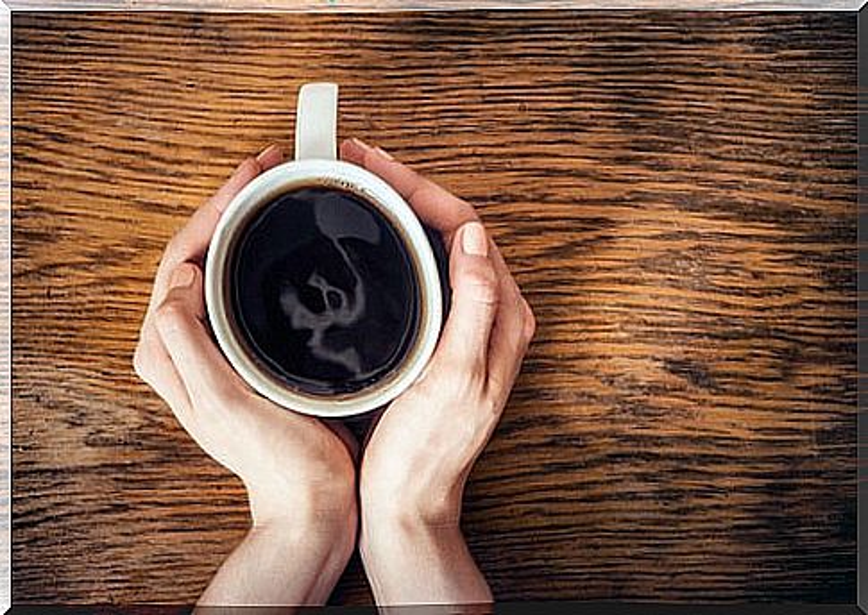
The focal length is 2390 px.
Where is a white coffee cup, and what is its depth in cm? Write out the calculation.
Position in the image: (365, 188)
Endpoints: (308, 84), (337, 413)
Span in pixels = sqrt((337 - 308)^2 + (413 - 84)^2) = 330 px
True span: about 12.4 cm
Distance from the camera = focal length * true span / span in pixels = 2390 * 12.4 / 330 = 89.8 cm
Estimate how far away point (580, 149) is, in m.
0.919
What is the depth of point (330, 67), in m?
0.915
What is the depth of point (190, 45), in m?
0.916
